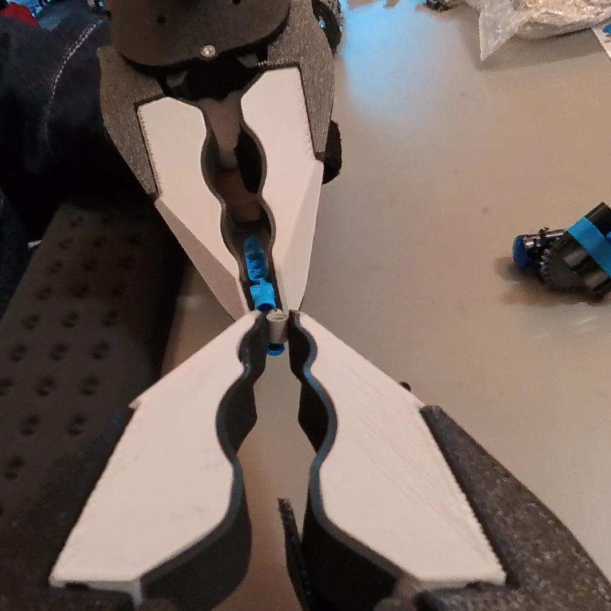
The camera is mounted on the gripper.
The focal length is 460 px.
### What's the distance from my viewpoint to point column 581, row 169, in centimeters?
28 centimeters

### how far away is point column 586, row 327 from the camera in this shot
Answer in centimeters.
21 centimeters

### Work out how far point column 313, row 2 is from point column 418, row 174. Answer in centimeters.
20 centimeters

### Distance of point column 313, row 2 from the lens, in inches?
16 inches

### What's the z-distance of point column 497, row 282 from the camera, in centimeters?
24 centimeters

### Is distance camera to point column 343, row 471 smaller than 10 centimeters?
Yes

